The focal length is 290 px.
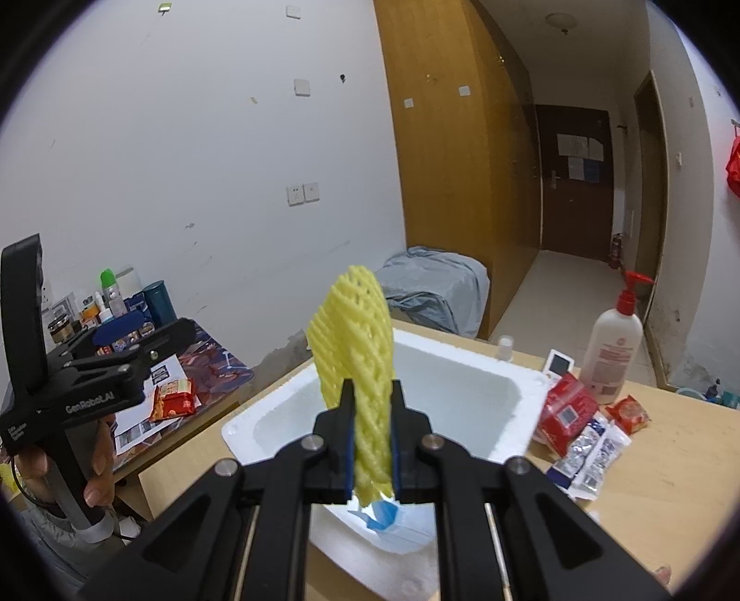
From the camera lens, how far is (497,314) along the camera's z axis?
1864 mm

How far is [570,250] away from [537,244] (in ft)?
2.212

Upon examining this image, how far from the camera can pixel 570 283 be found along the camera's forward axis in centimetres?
237.8

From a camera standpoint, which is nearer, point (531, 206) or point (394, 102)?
point (394, 102)

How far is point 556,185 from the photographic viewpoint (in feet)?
9.407

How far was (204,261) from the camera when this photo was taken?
889 mm

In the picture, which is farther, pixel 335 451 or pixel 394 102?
pixel 394 102

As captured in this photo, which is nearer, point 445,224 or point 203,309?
point 203,309

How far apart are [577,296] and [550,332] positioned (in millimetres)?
803

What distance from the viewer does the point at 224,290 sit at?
981 mm

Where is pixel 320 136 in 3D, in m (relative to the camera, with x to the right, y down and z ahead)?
(-0.239, -0.838, 1.130)

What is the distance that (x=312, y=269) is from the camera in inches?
51.24

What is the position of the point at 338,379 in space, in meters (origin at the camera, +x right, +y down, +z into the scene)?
(-0.015, 0.030, 0.129)

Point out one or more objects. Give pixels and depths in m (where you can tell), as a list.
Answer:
- lotion pump bottle [612, 347]: 0.267 m
- red packet [173, 402]: 0.401 m
- yellow foam fruit net [354, 333]
- white styrofoam box [462, 360]: 0.213 m

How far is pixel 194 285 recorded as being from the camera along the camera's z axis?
2.885ft

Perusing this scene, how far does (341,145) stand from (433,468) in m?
1.478

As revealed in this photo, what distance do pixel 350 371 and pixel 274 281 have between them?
111.7 cm

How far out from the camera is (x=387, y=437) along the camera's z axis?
0.313ft
